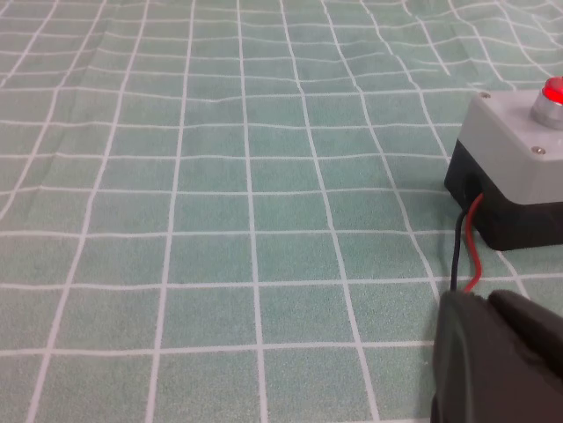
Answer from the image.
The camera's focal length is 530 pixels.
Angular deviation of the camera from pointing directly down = 49°
